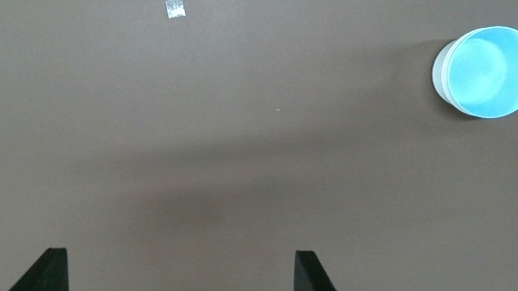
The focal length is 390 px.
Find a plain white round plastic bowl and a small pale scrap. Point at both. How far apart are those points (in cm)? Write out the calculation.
Plain white round plastic bowl: at (476, 73), depth: about 54.4 cm
Small pale scrap: at (176, 9), depth: about 54.3 cm
Difference across the image: about 43.7 cm
Depth difference = 54.4 - 54.3 = 0.1 cm
Distance = sqrt(difference across the image^2 + depth difference^2) = sqrt(43.7^2 + 0.1^2) = 43.7 cm
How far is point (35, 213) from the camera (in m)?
0.579
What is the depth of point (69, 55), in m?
0.551
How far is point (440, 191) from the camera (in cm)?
57.2
